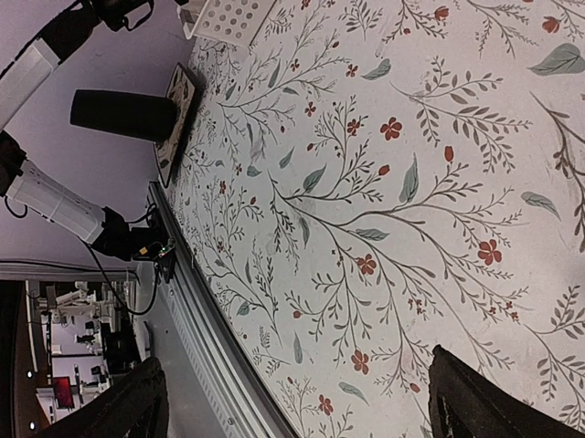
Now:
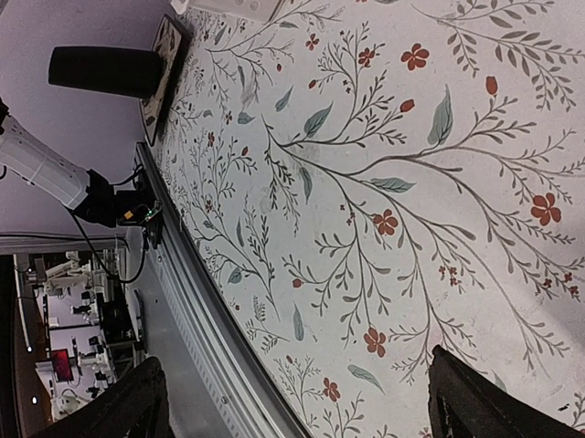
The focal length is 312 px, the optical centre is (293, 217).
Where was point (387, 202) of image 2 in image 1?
[368, 248]
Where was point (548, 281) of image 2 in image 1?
[493, 309]
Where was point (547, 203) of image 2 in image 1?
[490, 247]
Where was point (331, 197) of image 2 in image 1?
[324, 243]
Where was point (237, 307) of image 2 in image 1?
[244, 336]
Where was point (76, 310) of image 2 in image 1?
[79, 339]
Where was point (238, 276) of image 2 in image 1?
[246, 308]
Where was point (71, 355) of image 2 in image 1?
[73, 383]
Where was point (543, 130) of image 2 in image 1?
[488, 189]
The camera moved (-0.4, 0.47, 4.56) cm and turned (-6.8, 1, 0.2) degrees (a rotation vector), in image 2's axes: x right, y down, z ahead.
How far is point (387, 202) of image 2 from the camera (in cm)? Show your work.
In image 1: (368, 248)
Lens distortion: small
With the camera's turn undone = (368, 248) rotated by (6.8, -1, -0.2) degrees = (362, 211)
Disparity in x = 362 - 387 = -25 px
Pixels from centre = 362 - 293 = 69 px
Depth = (focal length · move right - pixels from centre · move ahead) / disparity = (312 · (-0.4) - 69 · 4.56) / (-25) = (-124.8 - 314.64) / (-25) = -439.44 / (-25) = 17.6 cm
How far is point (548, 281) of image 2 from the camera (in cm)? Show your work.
In image 1: (493, 309)
Lens distortion: too large to triangulate
Depth ≈ 10.2 cm
